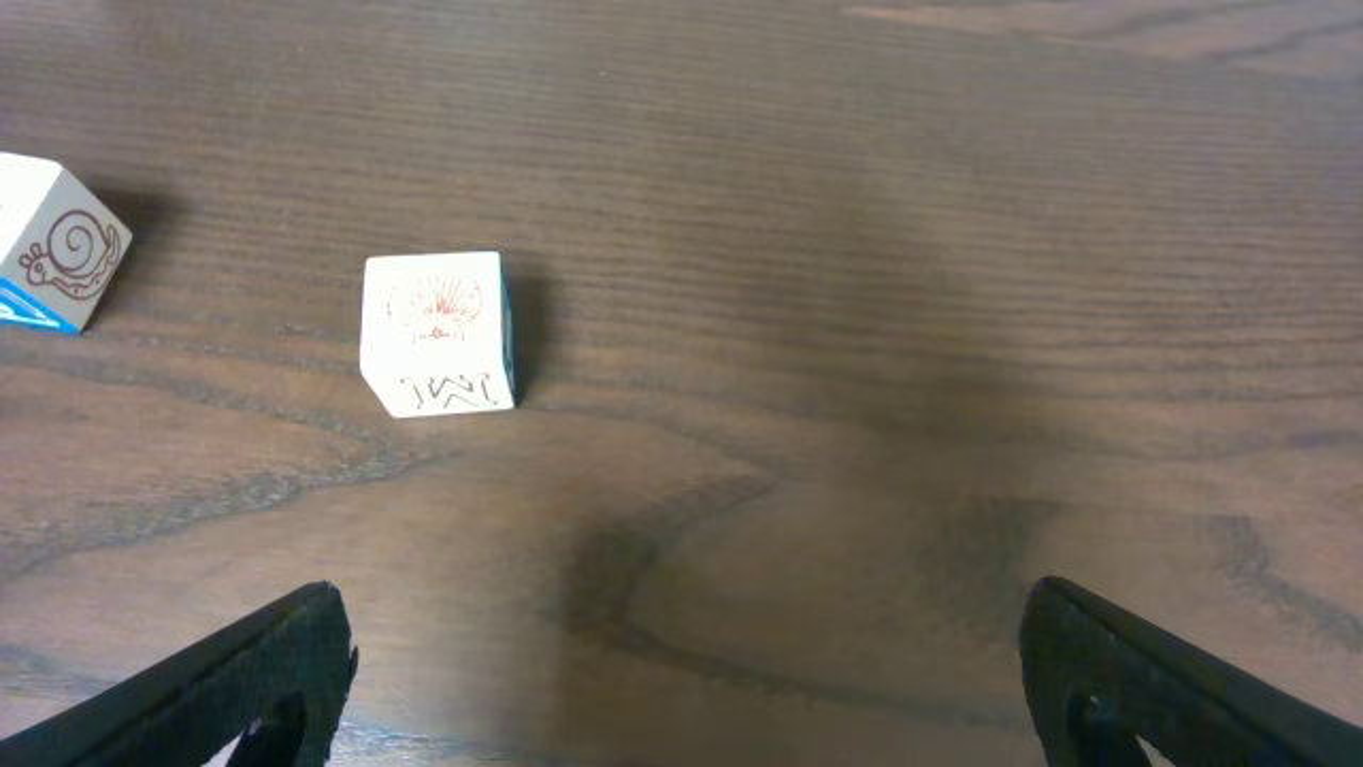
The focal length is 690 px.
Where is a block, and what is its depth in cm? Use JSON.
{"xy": [64, 237], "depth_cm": 16.0}
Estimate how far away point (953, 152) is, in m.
0.227
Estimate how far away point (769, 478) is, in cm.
17.6
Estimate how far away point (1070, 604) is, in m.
0.083
